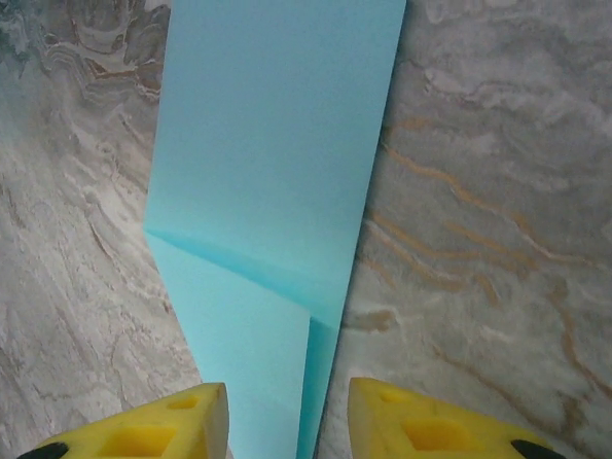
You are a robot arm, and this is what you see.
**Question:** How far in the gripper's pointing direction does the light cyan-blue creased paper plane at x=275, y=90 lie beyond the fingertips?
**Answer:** That'd be 68 mm.

